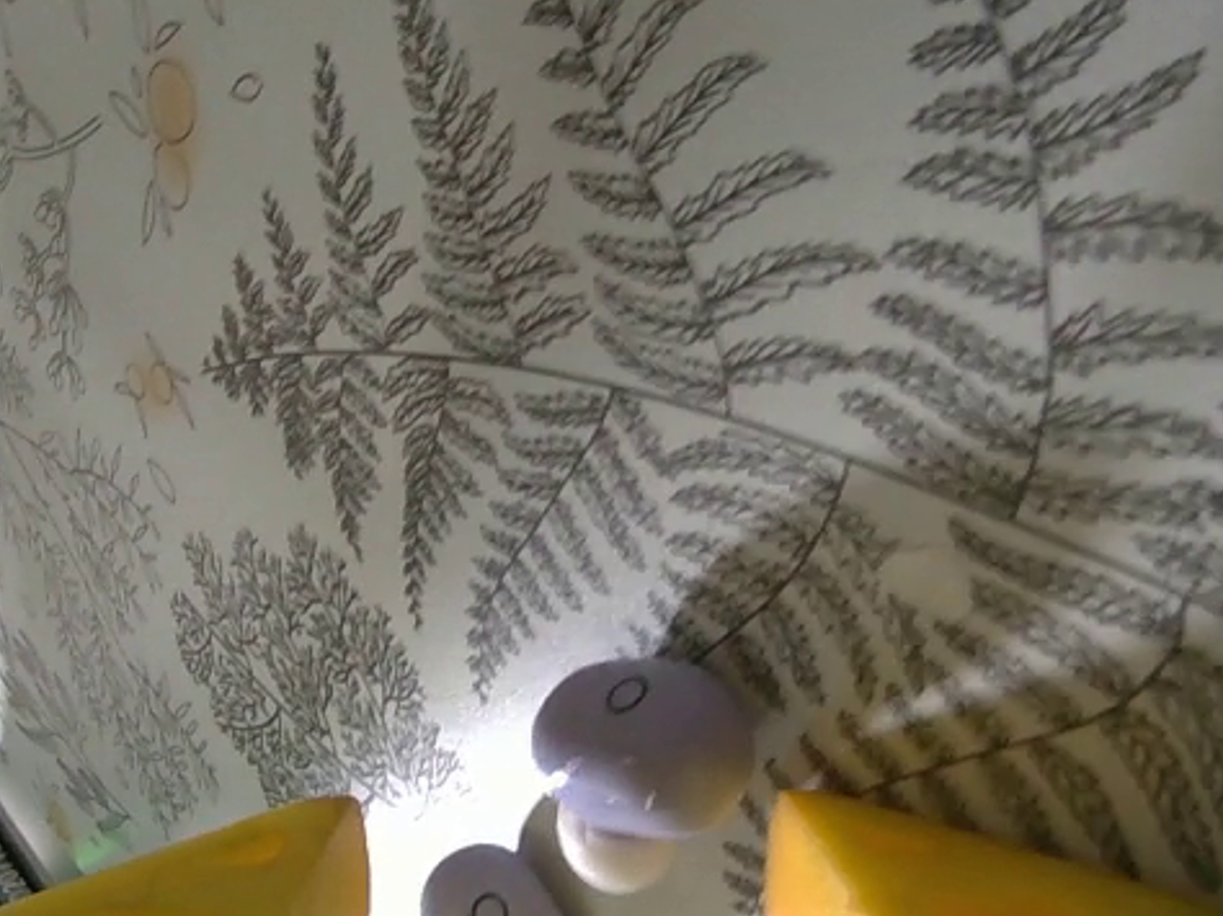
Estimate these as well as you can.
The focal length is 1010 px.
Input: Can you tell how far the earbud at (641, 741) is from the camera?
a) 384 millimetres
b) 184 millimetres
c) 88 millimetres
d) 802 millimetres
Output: c)
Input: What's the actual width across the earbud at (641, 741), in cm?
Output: 1.9 centimetres
